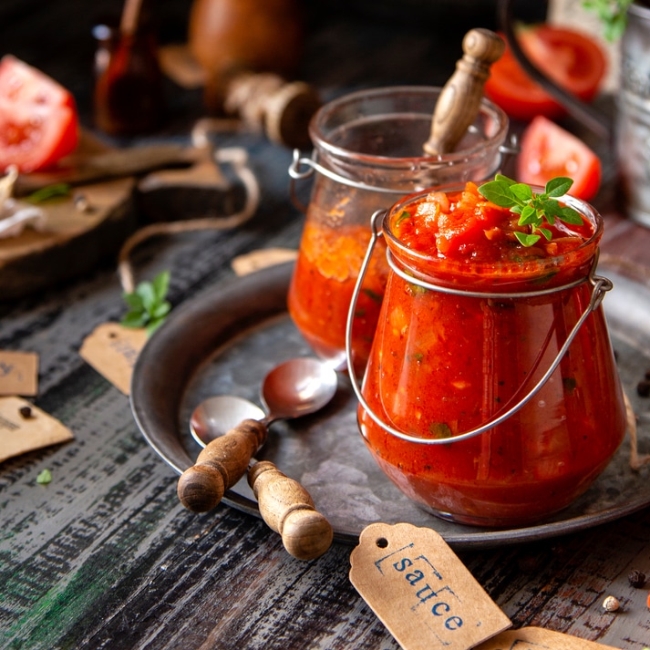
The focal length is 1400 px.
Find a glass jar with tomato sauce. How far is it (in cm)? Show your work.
Location: (490, 361)
Edges: (470, 183), (506, 525)
Apparent size = sqrt((506 - 470)^2 + (525 - 183)^2) = 344 px
Actual size ≈ 10.4 cm
Depth = focal length * actual size / apparent size = 1400 * 10.4 / 344 = 42.3 cm
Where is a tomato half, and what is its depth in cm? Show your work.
Location: (553, 63)
Edges: (486, 95), (602, 48)
Apparent size = sqrt((602 - 486)^2 + (95 - 48)^2) = 125 px
Actual size ≈ 6.8 cm
Depth = focal length * actual size / apparent size = 1400 * 6.8 / 125 = 76.2 cm
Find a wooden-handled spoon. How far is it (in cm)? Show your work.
Location: (246, 442)
Edges: (275, 367), (290, 553)
Apparent size = sqrt((290 - 275)^2 + (553 - 367)^2) = 187 px
Actual size ≈ 5.9 cm
Depth = focal length * actual size / apparent size = 1400 * 5.9 / 187 = 44.2 cm
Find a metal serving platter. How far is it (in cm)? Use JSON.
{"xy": [336, 446], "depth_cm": 48.9}
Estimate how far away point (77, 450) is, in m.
0.502
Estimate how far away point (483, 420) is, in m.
0.421
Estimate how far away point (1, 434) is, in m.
0.505
